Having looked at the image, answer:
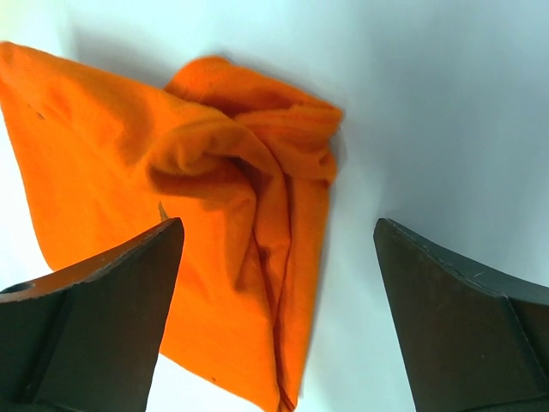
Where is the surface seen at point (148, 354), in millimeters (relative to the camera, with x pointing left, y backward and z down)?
(42, -112, 54)

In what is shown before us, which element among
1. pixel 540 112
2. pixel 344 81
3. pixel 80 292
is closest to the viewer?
pixel 80 292

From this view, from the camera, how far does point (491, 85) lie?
0.13 meters

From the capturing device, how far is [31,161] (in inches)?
10.03

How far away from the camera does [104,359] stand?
8.5 centimetres

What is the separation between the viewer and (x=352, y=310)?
0.617 feet

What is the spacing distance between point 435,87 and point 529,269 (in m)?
0.09

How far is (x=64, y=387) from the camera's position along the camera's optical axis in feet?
0.23

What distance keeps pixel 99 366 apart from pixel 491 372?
9.2cm

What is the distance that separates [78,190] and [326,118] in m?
0.20

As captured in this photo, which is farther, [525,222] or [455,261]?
[525,222]

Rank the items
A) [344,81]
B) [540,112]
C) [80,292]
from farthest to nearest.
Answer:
[344,81]
[540,112]
[80,292]

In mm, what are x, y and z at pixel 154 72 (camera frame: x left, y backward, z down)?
(82, -231, -86)

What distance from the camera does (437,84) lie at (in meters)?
0.14

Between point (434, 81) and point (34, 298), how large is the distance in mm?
153

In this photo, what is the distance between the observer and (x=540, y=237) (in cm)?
13.2

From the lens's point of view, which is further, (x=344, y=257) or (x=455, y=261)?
(x=344, y=257)

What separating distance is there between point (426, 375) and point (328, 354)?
0.11 metres

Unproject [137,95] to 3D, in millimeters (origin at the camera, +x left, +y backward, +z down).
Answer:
(74, -181, -55)

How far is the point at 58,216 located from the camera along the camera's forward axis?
10.38 inches

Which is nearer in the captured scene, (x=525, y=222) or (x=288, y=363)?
(x=525, y=222)

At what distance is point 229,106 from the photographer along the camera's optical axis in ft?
0.57

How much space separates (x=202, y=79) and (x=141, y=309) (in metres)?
0.12
